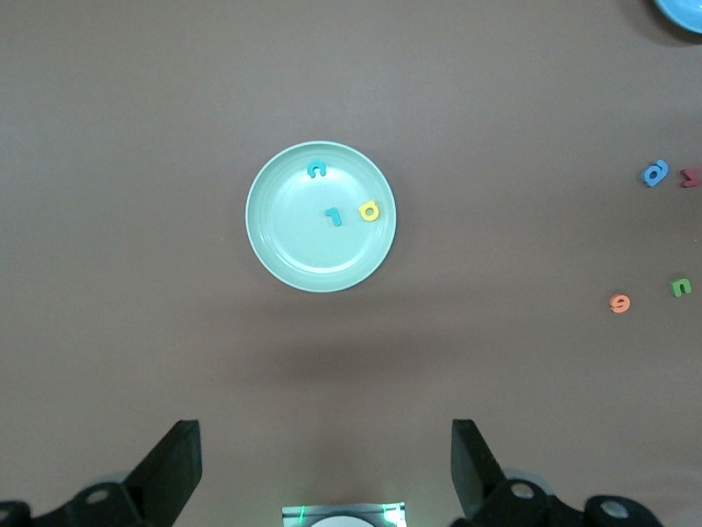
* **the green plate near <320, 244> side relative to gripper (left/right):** left
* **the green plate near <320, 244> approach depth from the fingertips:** 43cm
